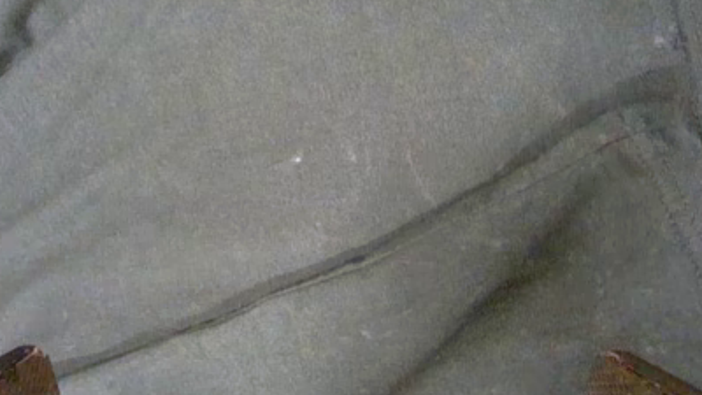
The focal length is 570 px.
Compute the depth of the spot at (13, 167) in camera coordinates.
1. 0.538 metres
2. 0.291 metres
2
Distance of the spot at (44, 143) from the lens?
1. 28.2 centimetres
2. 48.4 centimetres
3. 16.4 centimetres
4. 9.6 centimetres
1
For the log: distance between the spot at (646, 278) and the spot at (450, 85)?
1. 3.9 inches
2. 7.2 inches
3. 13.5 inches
1
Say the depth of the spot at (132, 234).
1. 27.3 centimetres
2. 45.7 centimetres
1
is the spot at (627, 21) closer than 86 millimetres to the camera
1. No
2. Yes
1
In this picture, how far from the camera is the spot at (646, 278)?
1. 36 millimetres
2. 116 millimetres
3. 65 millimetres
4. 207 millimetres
4
